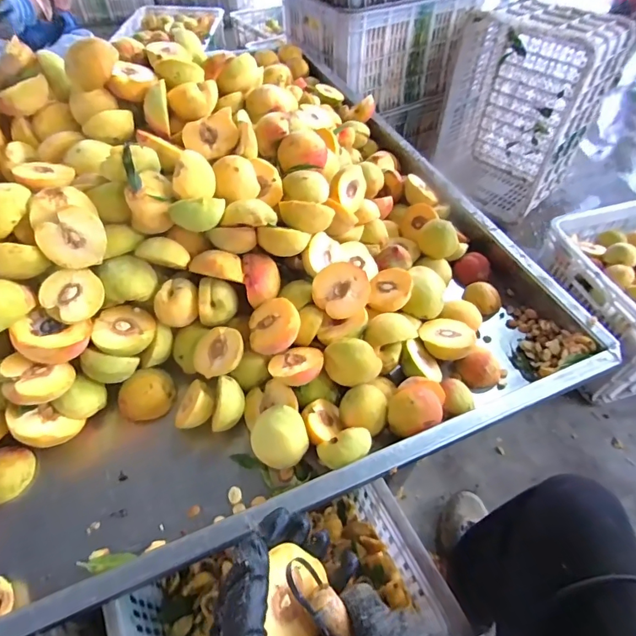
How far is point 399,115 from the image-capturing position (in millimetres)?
1320

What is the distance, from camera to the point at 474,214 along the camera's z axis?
691 millimetres

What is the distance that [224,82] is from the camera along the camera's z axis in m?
0.631

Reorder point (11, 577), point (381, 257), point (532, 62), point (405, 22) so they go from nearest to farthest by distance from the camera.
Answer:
point (11, 577) < point (381, 257) < point (405, 22) < point (532, 62)

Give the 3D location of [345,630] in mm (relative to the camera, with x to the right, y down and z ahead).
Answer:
(18, 204, 282)

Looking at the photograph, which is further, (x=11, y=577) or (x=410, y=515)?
(x=410, y=515)

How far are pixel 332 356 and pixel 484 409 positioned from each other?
0.181 m

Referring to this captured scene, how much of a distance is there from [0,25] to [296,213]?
947mm

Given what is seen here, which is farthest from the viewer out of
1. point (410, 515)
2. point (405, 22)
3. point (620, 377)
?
point (405, 22)

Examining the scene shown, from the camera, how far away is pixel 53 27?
1170 mm

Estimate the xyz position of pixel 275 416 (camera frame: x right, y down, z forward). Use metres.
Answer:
(-0.044, 0.104, 0.453)

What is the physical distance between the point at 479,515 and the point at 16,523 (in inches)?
27.61

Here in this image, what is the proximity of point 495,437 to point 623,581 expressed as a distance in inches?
23.07

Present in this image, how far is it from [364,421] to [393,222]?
1.212 ft

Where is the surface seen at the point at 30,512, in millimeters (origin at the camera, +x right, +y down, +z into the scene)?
(-298, 201, 452)

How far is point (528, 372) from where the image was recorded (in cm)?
56.3

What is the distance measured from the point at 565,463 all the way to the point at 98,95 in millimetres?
1050

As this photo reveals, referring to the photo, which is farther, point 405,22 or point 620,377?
point 405,22

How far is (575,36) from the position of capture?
3.360 ft

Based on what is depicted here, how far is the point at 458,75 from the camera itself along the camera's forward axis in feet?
4.162

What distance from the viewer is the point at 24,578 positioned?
41.4cm

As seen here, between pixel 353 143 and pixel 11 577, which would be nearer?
pixel 11 577

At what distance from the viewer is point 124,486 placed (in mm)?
461
